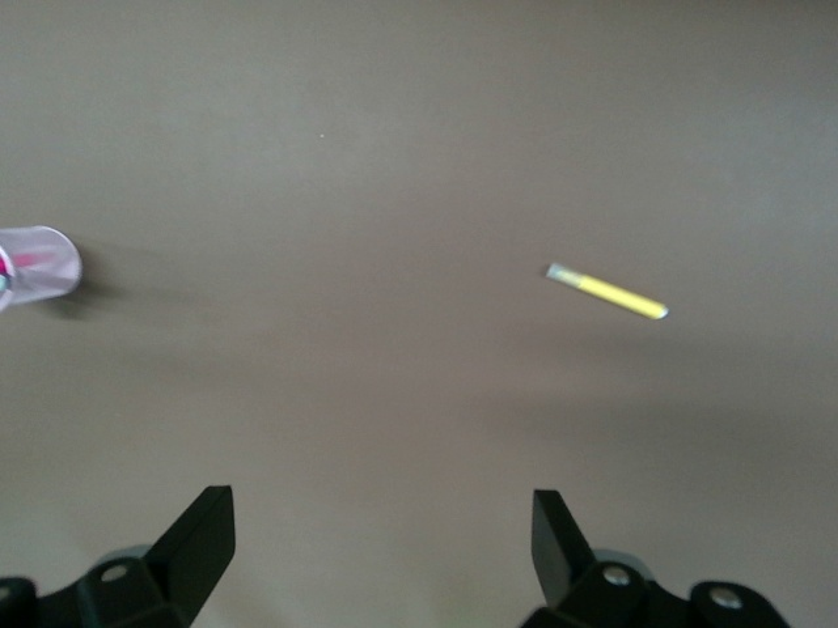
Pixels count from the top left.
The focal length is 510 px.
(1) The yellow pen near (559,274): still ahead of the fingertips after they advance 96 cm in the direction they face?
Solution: No
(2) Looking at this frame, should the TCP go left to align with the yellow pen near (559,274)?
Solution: No
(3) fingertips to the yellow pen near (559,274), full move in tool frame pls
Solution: 16.3 cm right, then 6.0 cm up, then 39.1 cm forward
